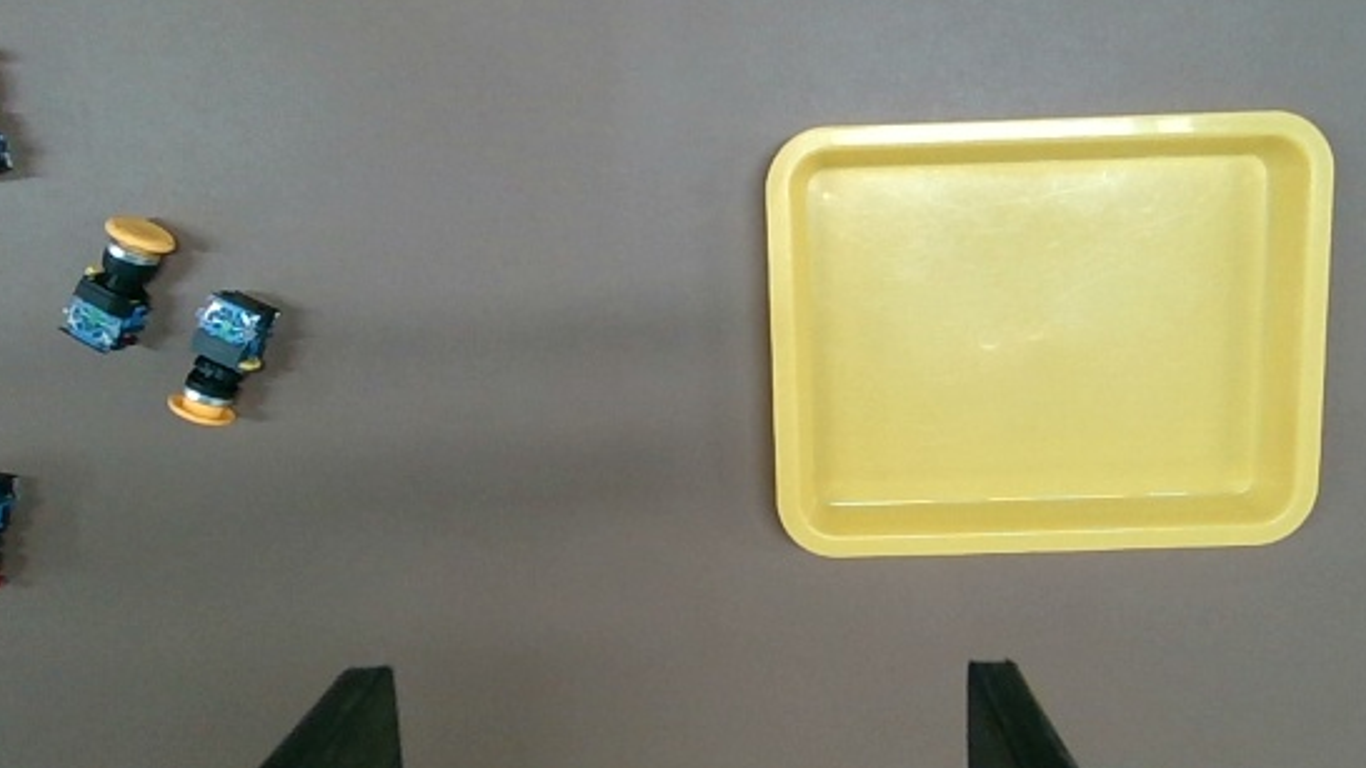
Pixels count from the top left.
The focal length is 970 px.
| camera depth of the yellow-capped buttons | 59.3 cm |
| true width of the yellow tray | 33.4 cm |
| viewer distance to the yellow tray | 60.6 cm |
